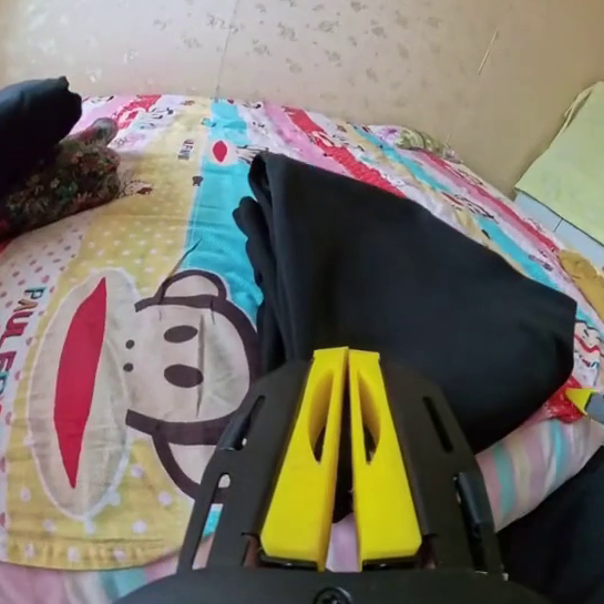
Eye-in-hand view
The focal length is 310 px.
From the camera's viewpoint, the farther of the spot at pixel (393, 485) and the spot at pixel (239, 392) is the spot at pixel (239, 392).
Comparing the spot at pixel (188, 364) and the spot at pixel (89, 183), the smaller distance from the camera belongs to the spot at pixel (188, 364).
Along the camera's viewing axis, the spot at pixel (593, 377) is 32.1 cm out.
